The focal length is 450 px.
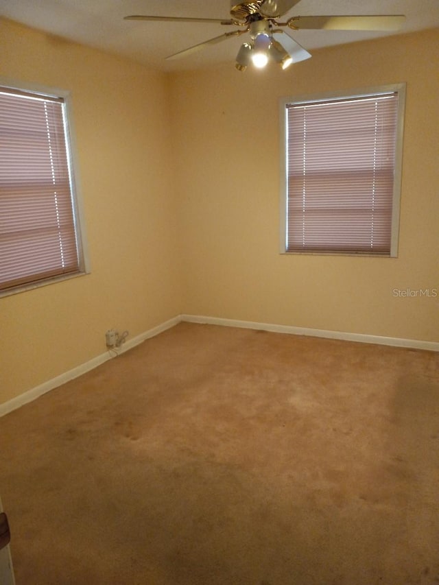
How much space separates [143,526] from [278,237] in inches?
120

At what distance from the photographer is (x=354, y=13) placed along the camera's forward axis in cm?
314

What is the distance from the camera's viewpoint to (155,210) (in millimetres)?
4672

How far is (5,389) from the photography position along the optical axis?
10.5 feet

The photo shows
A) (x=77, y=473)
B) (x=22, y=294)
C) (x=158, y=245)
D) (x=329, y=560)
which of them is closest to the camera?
(x=329, y=560)

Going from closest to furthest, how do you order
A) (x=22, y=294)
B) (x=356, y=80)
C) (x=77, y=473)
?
(x=77, y=473) < (x=22, y=294) < (x=356, y=80)

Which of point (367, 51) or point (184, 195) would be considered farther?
point (184, 195)

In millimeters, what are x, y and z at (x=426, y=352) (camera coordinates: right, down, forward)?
(1857, 534, 4027)

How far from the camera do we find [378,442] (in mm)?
2689

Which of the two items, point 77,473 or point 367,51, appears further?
point 367,51

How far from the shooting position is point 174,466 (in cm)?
253

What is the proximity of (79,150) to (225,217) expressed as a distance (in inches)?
64.8

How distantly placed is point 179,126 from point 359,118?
1.86 metres

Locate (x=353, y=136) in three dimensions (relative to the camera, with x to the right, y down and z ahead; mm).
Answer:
(1194, -1393, 4008)

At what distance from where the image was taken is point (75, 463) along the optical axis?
2.59 meters

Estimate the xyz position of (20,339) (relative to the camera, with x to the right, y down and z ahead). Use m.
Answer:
(-1.46, 0.35, 3.31)

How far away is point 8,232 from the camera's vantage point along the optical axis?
317cm

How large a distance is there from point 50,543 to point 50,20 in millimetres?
3159

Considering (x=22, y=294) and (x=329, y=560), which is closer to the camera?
(x=329, y=560)

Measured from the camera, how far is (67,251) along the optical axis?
3697mm

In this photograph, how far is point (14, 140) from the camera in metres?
3.16

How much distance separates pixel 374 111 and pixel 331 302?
176cm

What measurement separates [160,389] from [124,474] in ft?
3.48
